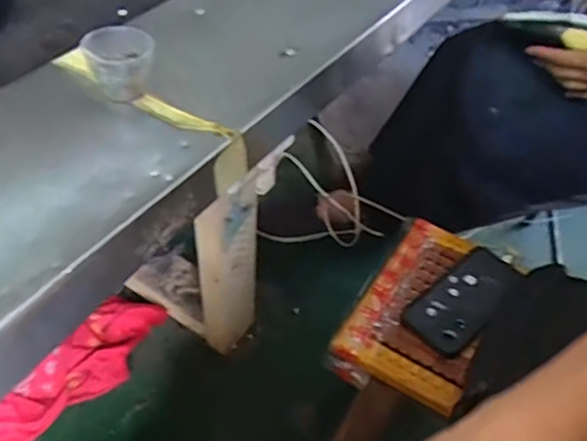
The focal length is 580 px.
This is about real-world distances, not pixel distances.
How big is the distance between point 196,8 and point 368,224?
0.676 m

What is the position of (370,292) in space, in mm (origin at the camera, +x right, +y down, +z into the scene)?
(98, 91, 742)

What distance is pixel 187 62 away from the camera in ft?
2.285

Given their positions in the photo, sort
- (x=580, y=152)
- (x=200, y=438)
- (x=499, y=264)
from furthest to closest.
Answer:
1. (x=200, y=438)
2. (x=580, y=152)
3. (x=499, y=264)

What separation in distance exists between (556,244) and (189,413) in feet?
3.173

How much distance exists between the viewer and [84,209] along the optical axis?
0.468 metres

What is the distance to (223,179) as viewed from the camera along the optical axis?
542 millimetres

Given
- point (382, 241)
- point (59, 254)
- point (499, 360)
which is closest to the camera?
point (59, 254)

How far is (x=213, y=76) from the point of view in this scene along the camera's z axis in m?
0.693

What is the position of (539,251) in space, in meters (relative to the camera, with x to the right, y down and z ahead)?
(0.635, 0.079, 1.513)

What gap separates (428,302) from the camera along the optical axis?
2.333 feet

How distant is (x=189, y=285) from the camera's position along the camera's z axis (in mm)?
1200

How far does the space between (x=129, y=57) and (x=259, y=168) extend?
1.135 feet

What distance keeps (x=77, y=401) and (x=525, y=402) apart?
0.960 metres

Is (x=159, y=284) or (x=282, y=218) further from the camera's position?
(x=282, y=218)

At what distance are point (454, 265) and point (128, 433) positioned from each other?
27.42 inches

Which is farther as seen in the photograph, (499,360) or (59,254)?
(499,360)

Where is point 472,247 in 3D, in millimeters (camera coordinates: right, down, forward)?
(249, 37, 815)

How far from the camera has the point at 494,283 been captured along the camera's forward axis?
2.463 ft

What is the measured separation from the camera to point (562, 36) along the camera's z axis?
950mm

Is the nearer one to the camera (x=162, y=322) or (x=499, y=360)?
(x=499, y=360)

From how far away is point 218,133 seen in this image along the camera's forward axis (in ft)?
1.751

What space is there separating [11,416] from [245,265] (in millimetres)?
510
